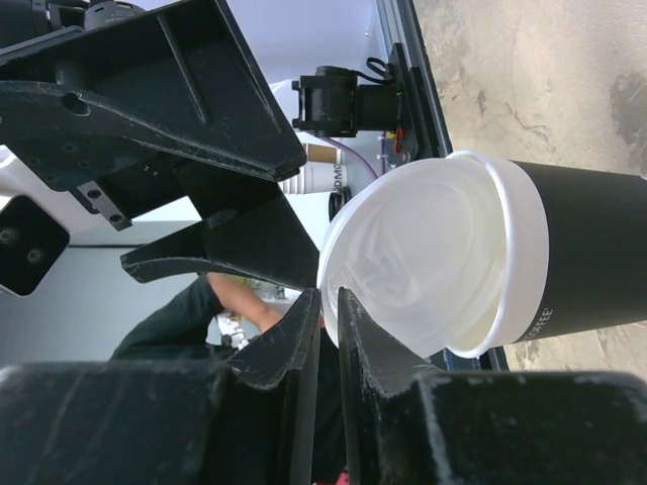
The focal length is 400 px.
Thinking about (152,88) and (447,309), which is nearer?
(152,88)

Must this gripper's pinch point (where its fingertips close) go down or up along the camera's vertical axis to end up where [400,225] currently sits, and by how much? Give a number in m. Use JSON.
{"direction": "up", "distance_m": 0.027}

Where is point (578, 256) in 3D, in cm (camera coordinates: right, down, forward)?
(9.0, 0.3, 14.4)

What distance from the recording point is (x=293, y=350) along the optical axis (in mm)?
90

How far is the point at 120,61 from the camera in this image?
148 mm

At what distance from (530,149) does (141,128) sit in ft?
0.874

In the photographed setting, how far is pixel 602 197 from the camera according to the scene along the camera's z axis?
15.4cm

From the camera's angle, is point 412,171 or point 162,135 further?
point 412,171

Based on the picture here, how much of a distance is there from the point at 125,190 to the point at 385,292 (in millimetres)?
150

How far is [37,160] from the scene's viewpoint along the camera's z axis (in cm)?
16.7

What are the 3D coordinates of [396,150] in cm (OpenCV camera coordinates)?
(9.4, -14.3, 57.6)

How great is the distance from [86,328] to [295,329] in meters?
3.072

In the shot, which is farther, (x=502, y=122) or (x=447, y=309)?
(x=502, y=122)

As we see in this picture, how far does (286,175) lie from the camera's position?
0.407 feet

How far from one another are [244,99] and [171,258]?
0.115 metres

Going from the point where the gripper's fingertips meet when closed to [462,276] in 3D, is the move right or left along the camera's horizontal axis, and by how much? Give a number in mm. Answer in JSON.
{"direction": "right", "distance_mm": 60}

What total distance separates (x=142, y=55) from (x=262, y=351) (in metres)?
0.127

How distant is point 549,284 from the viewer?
143 mm

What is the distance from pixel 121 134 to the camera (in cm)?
14.0

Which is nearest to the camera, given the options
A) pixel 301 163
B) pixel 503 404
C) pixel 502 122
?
pixel 503 404

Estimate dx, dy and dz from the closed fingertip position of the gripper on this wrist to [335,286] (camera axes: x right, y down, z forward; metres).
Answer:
(0.003, -0.003, 0.011)

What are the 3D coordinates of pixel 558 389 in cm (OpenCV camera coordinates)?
(1.9, 1.2, 3.2)

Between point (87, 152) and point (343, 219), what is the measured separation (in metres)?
0.119

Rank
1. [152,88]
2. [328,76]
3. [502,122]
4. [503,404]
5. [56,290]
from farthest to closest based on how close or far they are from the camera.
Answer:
1. [56,290]
2. [328,76]
3. [502,122]
4. [152,88]
5. [503,404]

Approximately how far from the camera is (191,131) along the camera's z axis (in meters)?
0.131

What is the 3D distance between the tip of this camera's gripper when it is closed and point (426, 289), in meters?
0.055

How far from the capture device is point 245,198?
0.774 feet
